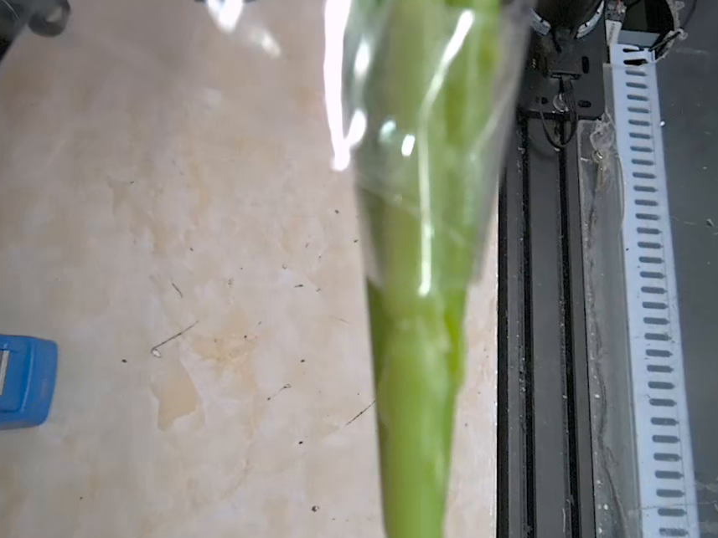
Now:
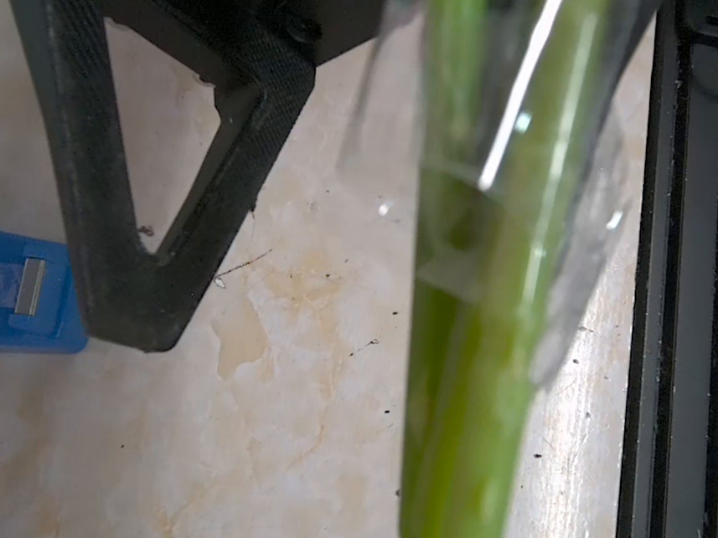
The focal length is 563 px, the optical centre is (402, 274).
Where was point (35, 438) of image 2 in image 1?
[7, 499]
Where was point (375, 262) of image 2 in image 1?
[284, 321]
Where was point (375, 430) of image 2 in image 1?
[292, 458]
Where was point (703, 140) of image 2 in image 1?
[542, 194]
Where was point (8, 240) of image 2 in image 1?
out of view
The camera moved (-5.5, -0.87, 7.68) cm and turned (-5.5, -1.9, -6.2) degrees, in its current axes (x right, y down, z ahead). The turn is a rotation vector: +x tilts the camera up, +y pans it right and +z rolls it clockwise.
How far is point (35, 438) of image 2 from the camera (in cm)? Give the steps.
Same point in image 1: (7, 499)
Lens distortion: small, but non-square pixels can throw off triangulation
Depth by eye ≈ 29.0 cm
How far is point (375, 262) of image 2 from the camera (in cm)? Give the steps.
Same point in image 1: (284, 321)
Lens distortion: small
Without the rotation = (284, 321) rotated by (5.5, 1.9, 6.2) degrees = (302, 255)
Disparity in x = 302 - 375 = -73 px
Pixels from centre = 302 - 402 = -100 px
Depth = (focal length * move right - pixels from centre * move ahead) / disparity = (563 * (-5.5) - (-100) * 7.68) / (-73) = (-3096.5 - (-768)) / (-73) = -2328.5 / (-73) = 31.9 cm
